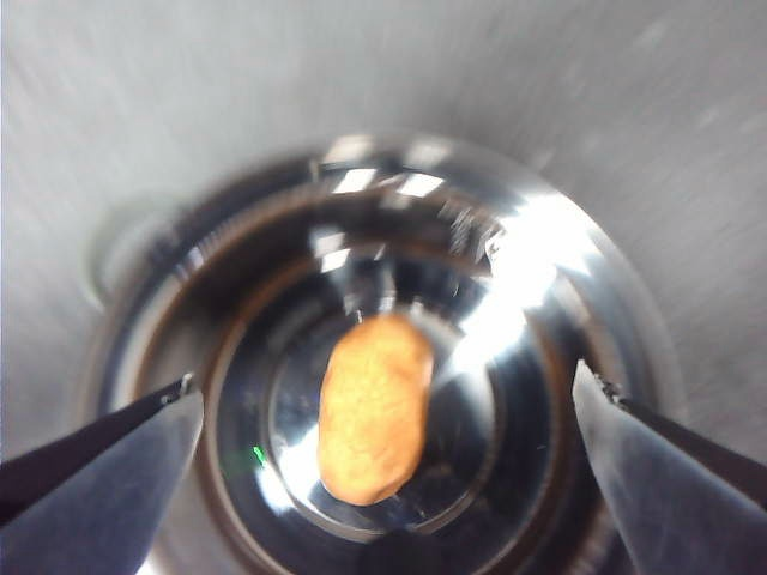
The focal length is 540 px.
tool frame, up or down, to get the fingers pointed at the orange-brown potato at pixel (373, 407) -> Shift down.
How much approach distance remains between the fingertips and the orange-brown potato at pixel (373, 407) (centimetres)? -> 9.1 centimetres from the fingertips.
